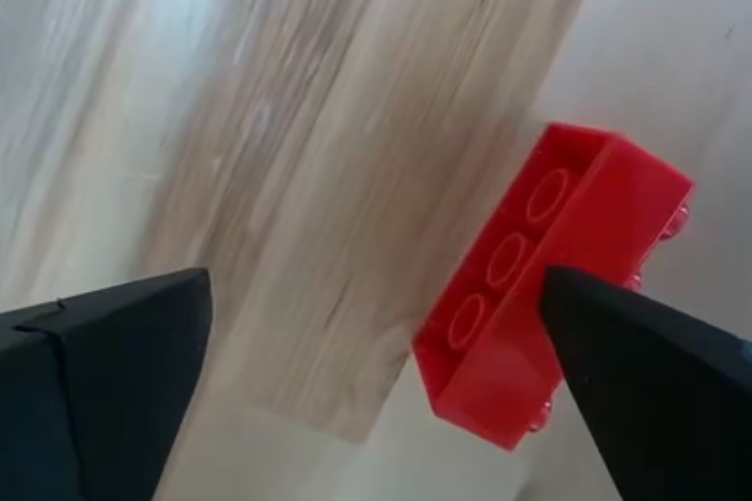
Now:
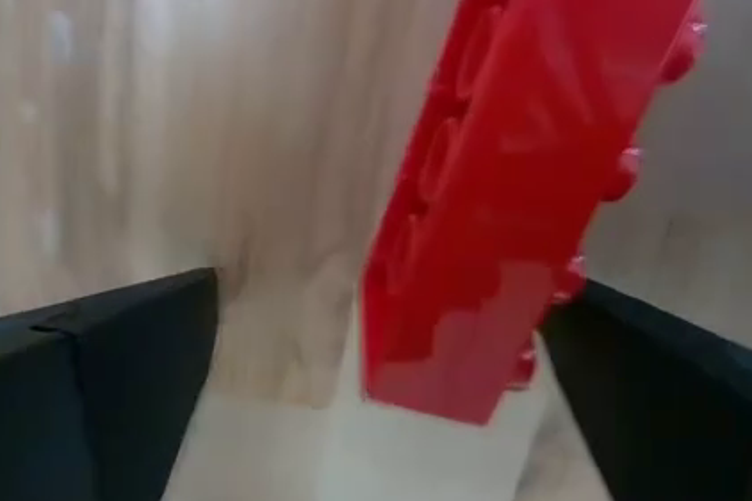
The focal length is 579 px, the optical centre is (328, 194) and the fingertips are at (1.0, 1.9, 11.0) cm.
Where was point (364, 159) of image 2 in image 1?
[446, 252]
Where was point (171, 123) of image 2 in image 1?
[317, 194]
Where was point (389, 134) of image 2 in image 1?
[466, 237]
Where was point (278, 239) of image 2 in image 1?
[367, 297]
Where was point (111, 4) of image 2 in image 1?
[306, 104]
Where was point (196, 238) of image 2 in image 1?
[306, 282]
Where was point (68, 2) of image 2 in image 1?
[276, 96]
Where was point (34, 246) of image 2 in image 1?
[179, 261]
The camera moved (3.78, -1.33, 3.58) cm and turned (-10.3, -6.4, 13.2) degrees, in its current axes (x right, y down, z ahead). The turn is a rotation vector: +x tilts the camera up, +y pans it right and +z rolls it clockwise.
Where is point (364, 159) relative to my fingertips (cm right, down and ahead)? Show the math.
Match in image 1: (446, 252)
Lens distortion: small
With the camera's turn undone = (446, 252) rotated by (10.3, 6.4, -13.2) degrees = (514, 112)
Parallax in x = 514 - 364 = 150 px
Pixels from centre = 514 - 328 = 186 px
Depth = (focal length * move right - pixels from centre * move ahead) / parallax = (579 * 3.78 - 186 * 3.58) / 150 = (2188.62 - 665.88) / 150 = 1522.74 / 150 = 10.2 cm
Right of the camera = (x - centre x) * depth / focal length = (364 - 328) * 10.2 / 579 = 0.6 cm
Down from the camera = (y - centre y) * depth / focal length = (159 - 194) * 10.2 / 579 = -0.6 cm
Offset = (right, down, depth) - fingertips = (0.6, -0.6, 10.2) - (1.0, 1.9, 11.0) = (-0.4, -2.5, -0.8) cm
Between the fingers? no
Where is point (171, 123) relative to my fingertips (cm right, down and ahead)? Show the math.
Match in image 1: (317, 194)
Lens distortion: small
With the camera's turn undone = (317, 194) rotated by (10.3, 6.4, -13.2) degrees = (370, 84)
Parallax in x = 370 - 171 = 199 px
Pixels from centre = 370 - 328 = 42 px
Depth = (focal length * move right - pixels from centre * move ahead) / parallax = (579 * 3.78 - 42 * 3.58) / 199 = (2188.62 - 150.36) / 199 = 2038.26 / 199 = 10.2 cm
Right of the camera = (x - centre x) * depth / focal length = (171 - 328) * 10.2 / 579 = -2.8 cm
Down from the camera = (y - centre y) * depth / focal length = (123 - 194) * 10.2 / 579 = -1.3 cm
Offset = (right, down, depth) - fingertips = (-2.8, -1.3, 10.2) - (1.0, 1.9, 11.0) = (-3.8, -3.2, -0.8) cm
Between the fingers? no
